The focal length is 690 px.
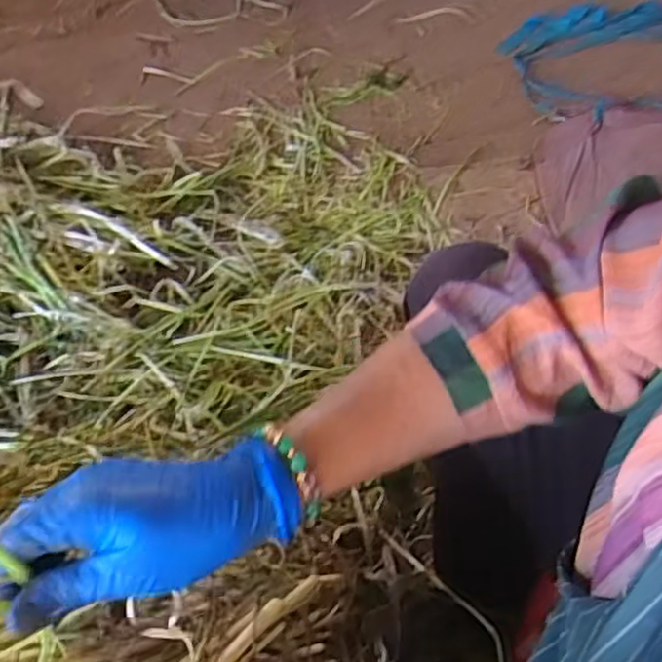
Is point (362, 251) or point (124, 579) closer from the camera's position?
point (124, 579)

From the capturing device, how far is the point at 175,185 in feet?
3.791

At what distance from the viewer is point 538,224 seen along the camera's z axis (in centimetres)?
110.2

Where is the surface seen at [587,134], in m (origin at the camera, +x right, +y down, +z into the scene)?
(0.442, -0.339, 1.198)

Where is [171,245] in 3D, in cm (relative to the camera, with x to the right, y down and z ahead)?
(-24.8, -13.2, 107.8)

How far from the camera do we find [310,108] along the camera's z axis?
132.2 centimetres

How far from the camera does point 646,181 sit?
37.3 centimetres

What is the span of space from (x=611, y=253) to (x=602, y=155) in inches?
36.90

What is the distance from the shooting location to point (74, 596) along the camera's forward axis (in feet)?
0.972

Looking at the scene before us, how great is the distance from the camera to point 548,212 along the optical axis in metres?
1.108

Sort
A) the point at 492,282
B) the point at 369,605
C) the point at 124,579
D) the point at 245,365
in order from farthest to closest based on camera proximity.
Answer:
the point at 245,365
the point at 369,605
the point at 492,282
the point at 124,579

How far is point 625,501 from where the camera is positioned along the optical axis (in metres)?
0.318

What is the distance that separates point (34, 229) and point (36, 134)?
0.315 meters

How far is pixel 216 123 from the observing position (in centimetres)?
131.1

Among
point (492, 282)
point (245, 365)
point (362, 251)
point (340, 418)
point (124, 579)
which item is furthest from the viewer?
point (362, 251)

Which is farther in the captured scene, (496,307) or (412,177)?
(412,177)

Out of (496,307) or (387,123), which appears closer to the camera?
(496,307)

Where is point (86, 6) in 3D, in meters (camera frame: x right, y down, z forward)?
(-0.539, -0.714, 1.560)

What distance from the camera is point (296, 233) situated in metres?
1.120

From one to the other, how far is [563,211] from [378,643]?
0.777 metres

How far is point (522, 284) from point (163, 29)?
1.371 m

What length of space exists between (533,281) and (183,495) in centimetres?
20.1

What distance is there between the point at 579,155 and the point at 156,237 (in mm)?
714
